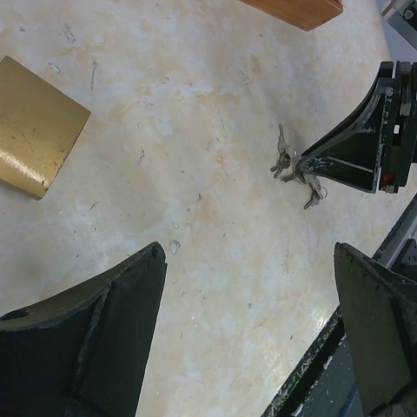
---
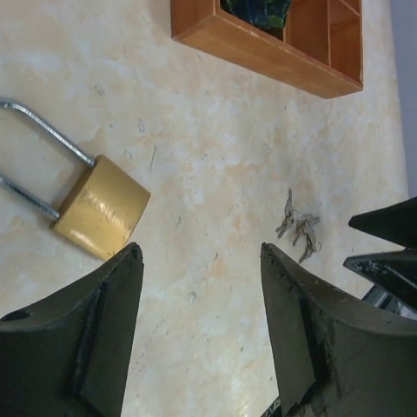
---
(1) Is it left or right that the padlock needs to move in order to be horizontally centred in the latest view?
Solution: right
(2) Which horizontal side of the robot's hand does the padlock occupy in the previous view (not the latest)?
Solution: left
